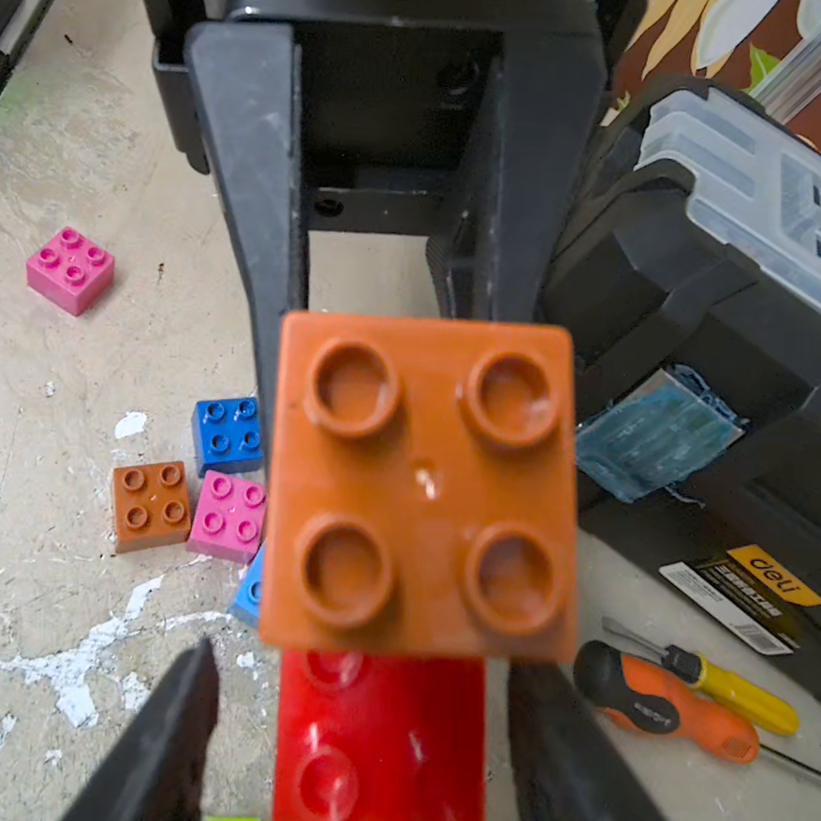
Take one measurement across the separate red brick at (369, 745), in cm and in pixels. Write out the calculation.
True size: about 2.9 cm
Opposite edges: (277, 741), (484, 750)
Size in the image = sqrt((484 - 277)^2 + (750 - 741)^2) = 207 px
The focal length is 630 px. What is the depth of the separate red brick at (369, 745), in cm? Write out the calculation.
Distance = focal length * true size / size in the image = 630 * 2.9 / 207 = 8.8 cm
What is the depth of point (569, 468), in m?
0.066
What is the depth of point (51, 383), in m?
0.319
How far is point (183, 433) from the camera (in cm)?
33.0
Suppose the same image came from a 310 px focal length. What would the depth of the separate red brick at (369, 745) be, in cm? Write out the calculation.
Distance = focal length * true size / size in the image = 310 * 2.9 / 207 = 4.3 cm
